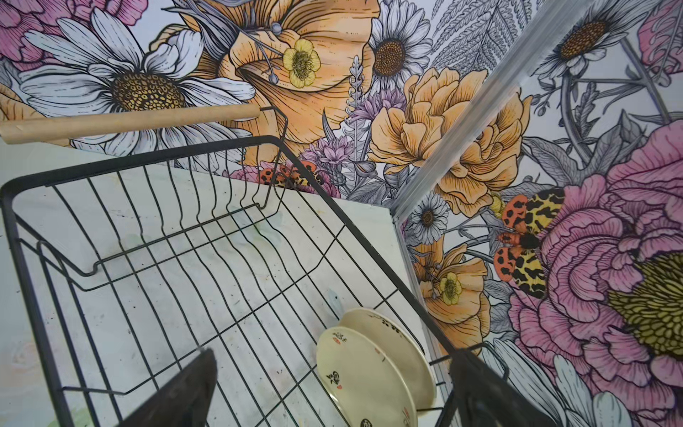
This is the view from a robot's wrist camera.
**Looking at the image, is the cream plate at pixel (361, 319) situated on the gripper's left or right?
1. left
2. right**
2. right

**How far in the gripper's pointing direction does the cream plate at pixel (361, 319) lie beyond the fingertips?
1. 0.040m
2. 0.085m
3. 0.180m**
3. 0.180m

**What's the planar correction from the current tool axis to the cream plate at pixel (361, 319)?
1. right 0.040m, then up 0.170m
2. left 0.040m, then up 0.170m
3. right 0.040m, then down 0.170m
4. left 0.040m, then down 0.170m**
3. right 0.040m, then down 0.170m

